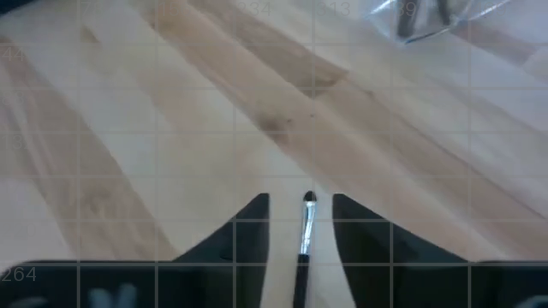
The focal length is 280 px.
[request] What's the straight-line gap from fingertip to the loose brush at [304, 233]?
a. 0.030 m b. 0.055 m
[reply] b. 0.055 m
